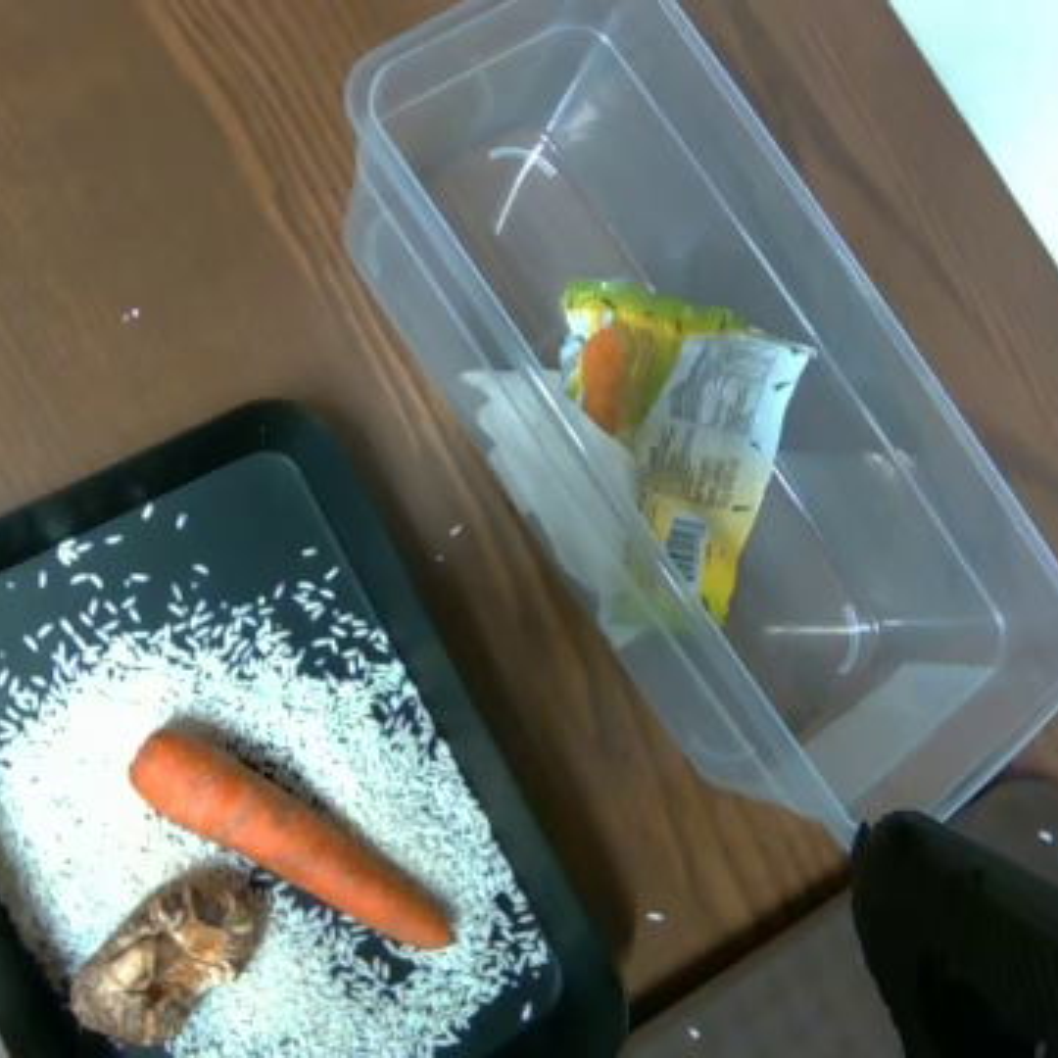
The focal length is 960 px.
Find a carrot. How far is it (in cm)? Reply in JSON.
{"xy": [195, 780], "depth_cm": 33.2}
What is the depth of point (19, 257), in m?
0.38
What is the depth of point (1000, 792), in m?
0.43
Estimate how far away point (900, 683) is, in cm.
40.1
